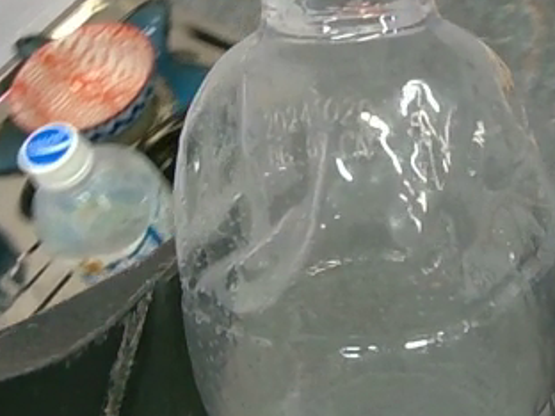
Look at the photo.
Question: Out of pixel <187, 100> and pixel <358, 11>, which is closer in?
Answer: I'd say pixel <358, 11>.

Question: Out of pixel <356, 283> and pixel <160, 269>, which is closer in?
Answer: I'd say pixel <356, 283>.

Question: Out of pixel <15, 159> and pixel <20, 383>, which is closer in?
Answer: I'd say pixel <20, 383>.

